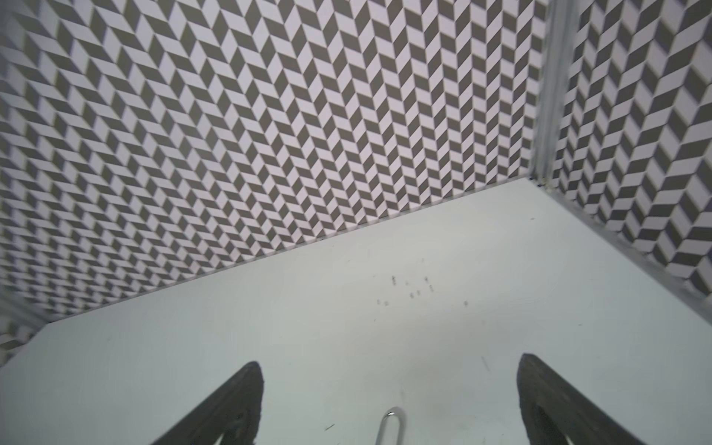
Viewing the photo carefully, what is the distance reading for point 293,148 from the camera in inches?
17.75

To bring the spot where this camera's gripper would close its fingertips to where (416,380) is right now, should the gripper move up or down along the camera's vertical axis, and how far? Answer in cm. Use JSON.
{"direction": "down", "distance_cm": 10.2}

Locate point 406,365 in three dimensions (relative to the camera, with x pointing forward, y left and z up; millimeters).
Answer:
(294, -26, -143)

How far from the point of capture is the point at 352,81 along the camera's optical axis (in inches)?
15.88

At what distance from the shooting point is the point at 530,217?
16.43 inches

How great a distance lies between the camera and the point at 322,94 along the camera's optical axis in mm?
409

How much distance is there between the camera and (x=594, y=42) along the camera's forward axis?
35.5 centimetres

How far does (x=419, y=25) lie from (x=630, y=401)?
49.3 centimetres

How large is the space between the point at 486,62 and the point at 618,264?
0.345m

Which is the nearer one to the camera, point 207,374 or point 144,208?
point 207,374

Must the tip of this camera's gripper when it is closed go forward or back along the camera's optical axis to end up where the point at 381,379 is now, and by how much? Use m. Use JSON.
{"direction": "forward", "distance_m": 0.197}

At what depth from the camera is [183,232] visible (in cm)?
50.7

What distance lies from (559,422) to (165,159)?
0.582 metres

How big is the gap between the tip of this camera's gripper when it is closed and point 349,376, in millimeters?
239

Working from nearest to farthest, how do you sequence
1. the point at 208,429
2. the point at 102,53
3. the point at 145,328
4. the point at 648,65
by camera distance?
the point at 208,429
the point at 648,65
the point at 102,53
the point at 145,328

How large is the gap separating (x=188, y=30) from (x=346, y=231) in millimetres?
369

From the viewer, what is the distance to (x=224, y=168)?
45.1cm

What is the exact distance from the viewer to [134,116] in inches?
15.12

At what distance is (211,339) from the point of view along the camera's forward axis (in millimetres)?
403

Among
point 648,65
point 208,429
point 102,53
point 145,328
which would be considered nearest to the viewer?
point 208,429

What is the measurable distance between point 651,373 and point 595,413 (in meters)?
0.283

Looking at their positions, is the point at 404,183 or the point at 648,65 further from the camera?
the point at 404,183

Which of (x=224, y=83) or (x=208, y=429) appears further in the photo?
(x=224, y=83)

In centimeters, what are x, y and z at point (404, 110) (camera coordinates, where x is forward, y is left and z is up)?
(43.9, -3.8, 21.0)

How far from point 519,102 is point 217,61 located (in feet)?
1.645

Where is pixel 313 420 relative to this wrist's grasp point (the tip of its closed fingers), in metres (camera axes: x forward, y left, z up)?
(0.183, 0.079, -0.143)

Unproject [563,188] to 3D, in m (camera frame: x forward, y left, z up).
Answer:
(0.494, -0.356, 0.091)
